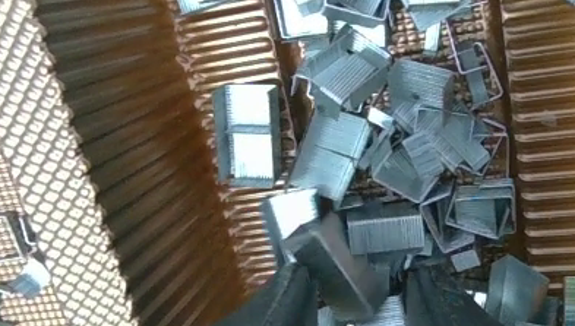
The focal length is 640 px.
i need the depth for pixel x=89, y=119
roughly 0.116 m

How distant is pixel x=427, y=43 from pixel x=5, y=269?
roughly 0.130 m

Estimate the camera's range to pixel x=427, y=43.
roughly 0.132 m

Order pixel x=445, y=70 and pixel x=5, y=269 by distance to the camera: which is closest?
pixel x=445, y=70

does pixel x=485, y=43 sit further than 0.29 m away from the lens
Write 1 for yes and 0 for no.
0

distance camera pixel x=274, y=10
roughly 0.139 m

